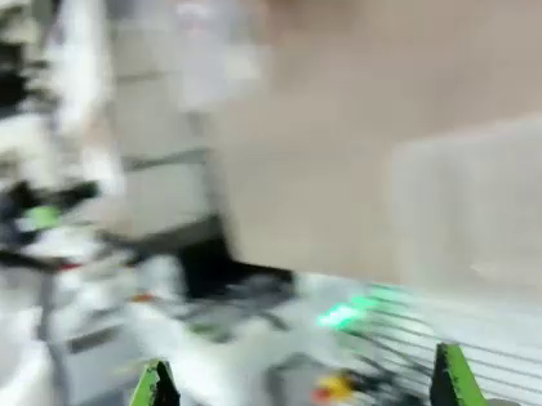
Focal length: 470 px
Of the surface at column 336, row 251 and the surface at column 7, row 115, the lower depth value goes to the surface at column 336, row 251.
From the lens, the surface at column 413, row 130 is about 0.57 m away.
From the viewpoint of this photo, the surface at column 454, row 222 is 0.55 m away.
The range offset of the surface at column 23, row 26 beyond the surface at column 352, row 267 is 3.37 m.
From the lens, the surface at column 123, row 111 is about 3.20 m away.
